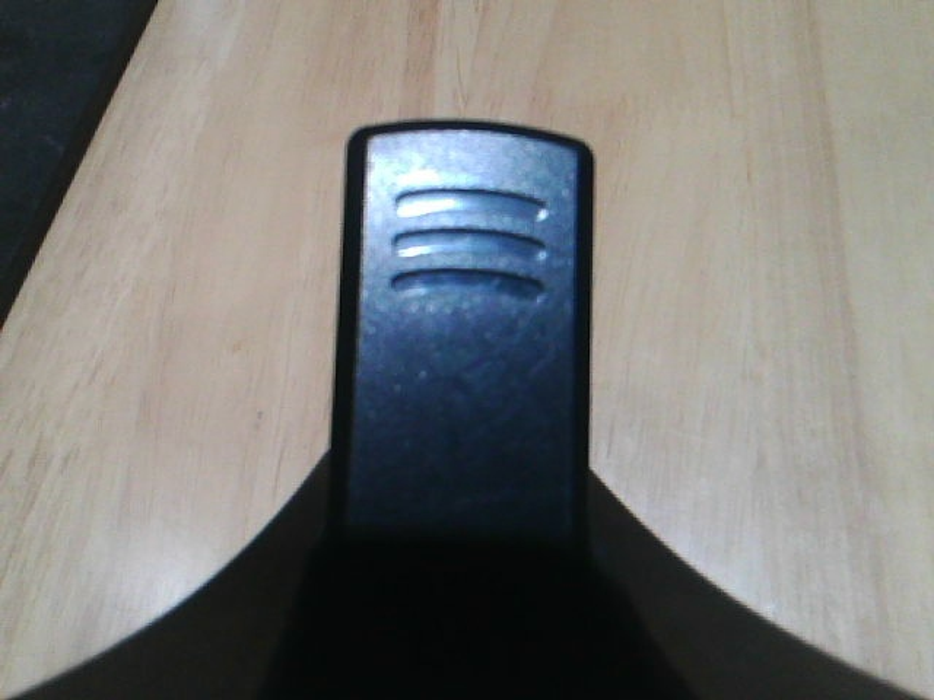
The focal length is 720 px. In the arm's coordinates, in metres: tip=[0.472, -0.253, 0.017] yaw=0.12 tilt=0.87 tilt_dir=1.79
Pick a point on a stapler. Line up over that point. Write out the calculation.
Stapler: pixel (464, 334)
Where the gripper would land: (452, 500)
Gap right in the picture ≈ 0.006 m
Gap up in the picture ≈ 0.006 m
Picture right, in the arm's axes = (cos(yaw), sin(yaw)) = (cos(0.12), sin(0.12)) = (0.993, 0.120)
Picture up, in the arm's axes = (-sin(yaw), cos(yaw)) = (-0.120, 0.993)
Move = gap right × picture right + gap up × picture up = 0.006 × (0.993, 0.120) + 0.006 × (-0.120, 0.993) = (0.005, 0.007) m
New position = tip + move = (0.472, -0.253) + (0.005, 0.007) = (0.477, -0.246) m
Distance to move = √(0.005² + 0.007²) = 0.009 m
Lined up to begin with (within 0.02 m)? 0.009 < 0.02, so yes
